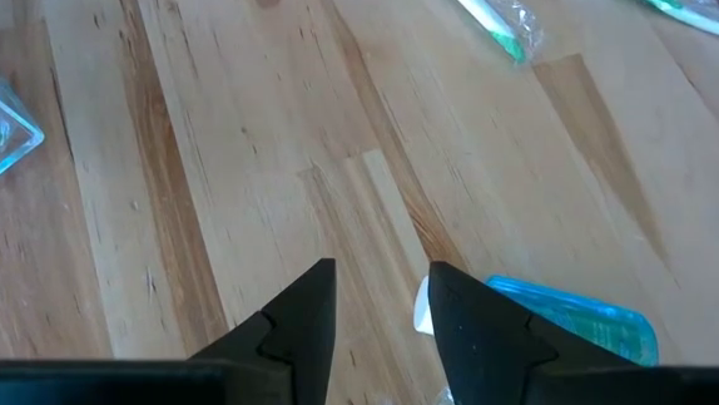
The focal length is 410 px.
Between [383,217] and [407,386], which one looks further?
[383,217]

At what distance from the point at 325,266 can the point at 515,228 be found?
0.119 m

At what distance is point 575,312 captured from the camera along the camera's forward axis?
0.159 meters

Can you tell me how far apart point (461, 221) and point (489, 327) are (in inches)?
4.66

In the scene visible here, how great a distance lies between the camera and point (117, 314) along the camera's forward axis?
15.8cm

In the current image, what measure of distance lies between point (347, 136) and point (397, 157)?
2.6cm

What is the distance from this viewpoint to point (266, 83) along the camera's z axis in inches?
7.88

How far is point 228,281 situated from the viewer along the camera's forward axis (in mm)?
167

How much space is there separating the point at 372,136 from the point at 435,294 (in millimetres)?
111

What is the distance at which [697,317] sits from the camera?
184 mm

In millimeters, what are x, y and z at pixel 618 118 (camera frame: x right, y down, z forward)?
(135, -44, 215)

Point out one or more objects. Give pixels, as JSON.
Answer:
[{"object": "teal tube", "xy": [575, 326]}]

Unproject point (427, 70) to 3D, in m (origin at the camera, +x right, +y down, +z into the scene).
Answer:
(0.035, -0.068, 0.213)

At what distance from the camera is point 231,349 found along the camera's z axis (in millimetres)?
60

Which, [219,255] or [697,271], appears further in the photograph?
[697,271]

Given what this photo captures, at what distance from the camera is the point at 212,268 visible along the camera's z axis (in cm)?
16.8

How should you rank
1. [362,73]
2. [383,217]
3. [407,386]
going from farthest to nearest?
[362,73] > [383,217] > [407,386]

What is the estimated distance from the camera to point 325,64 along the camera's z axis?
20.7 cm
